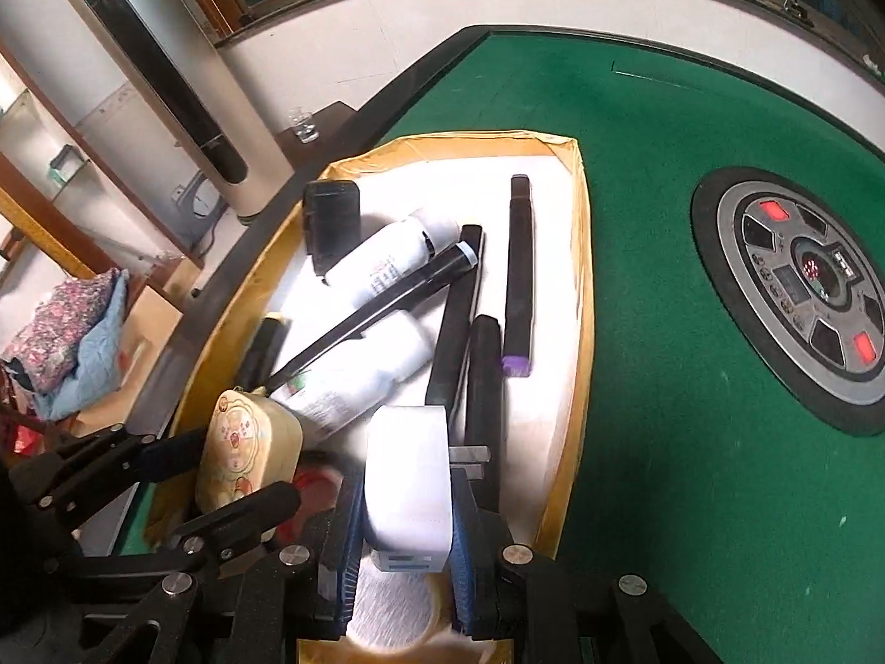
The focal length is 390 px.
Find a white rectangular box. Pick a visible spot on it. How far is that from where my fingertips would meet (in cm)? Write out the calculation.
Where the fingertips would meet: at (403, 491), depth: about 12.9 cm
White rectangular box: at (409, 481), depth: about 10.7 cm
Forward = object depth - fingertip depth = 10.7 - 12.9 = -2.2 cm
Right of the fingertips: about 0.1 cm
Down from the fingertips: about -0.9 cm
Distance = sqrt(forward^2 + right^2 + down^2) = sqrt((-2.2)^2 + 0.1^2 + (-0.9)^2) = 2.4 cm
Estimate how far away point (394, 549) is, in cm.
10.1
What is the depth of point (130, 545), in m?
0.21
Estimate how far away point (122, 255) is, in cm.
136.9
